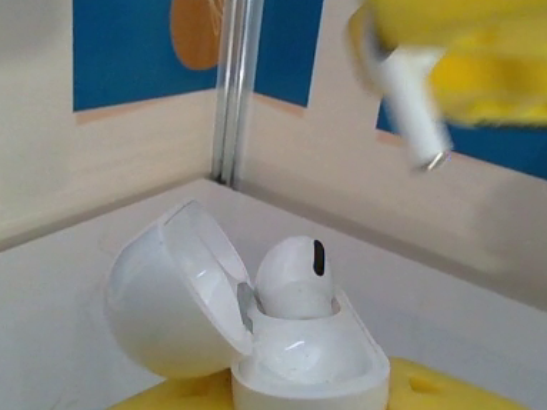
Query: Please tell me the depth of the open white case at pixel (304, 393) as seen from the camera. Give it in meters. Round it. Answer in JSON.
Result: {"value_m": 0.07}
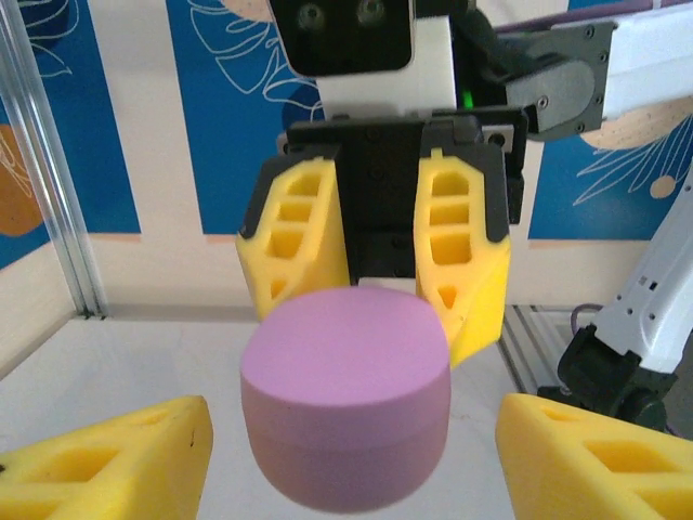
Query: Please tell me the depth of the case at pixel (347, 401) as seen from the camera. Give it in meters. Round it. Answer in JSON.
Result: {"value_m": 0.07}
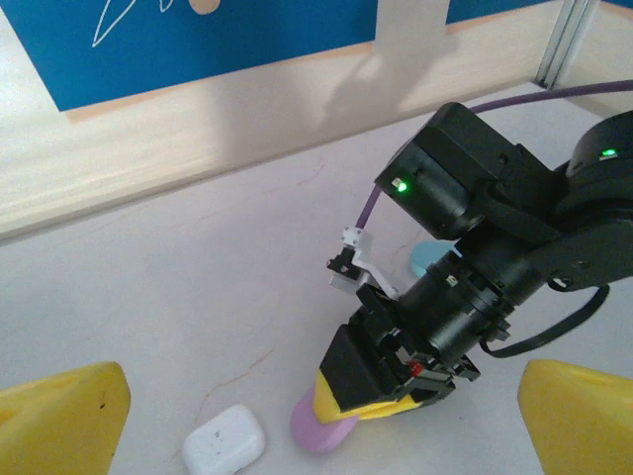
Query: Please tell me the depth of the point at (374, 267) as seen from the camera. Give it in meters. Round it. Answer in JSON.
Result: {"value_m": 0.30}
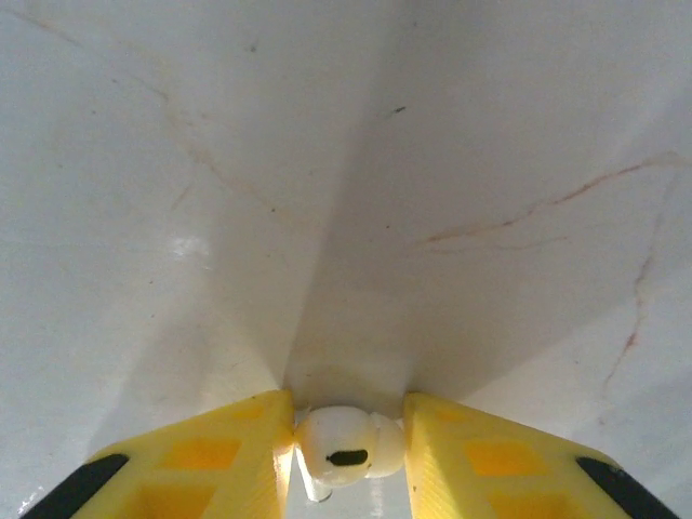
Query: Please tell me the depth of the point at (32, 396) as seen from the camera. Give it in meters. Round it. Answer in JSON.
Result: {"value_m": 0.09}
